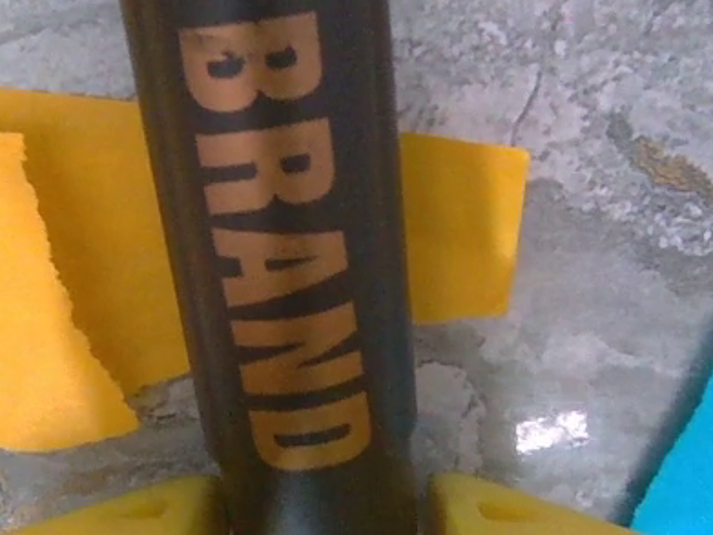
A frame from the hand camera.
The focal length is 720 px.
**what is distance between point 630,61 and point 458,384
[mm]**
Around 44 mm.

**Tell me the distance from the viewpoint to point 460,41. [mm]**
Around 81 mm.

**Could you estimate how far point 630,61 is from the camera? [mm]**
Around 84 mm.

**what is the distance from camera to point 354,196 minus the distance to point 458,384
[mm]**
Around -32 mm.

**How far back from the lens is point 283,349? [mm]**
Around 64 mm.

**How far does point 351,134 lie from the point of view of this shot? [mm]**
Around 59 mm.

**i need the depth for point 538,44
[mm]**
Around 82 mm.

